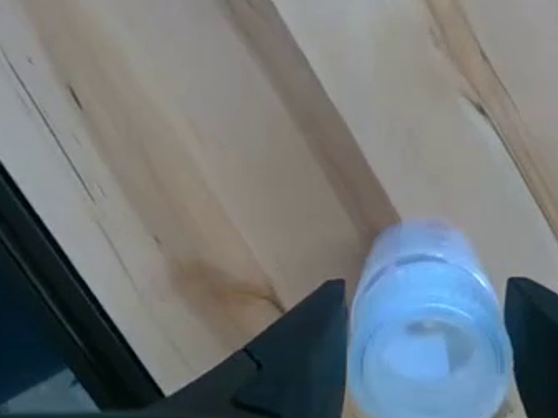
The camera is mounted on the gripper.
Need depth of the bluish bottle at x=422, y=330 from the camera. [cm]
Its depth is about 9.2 centimeters.
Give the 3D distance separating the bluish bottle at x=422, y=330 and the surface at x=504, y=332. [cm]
approx 1.6 centimeters
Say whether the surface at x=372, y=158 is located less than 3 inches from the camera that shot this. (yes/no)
No
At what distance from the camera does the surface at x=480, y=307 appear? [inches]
Approximately 3.6 inches.
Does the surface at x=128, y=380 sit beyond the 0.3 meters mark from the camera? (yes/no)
No
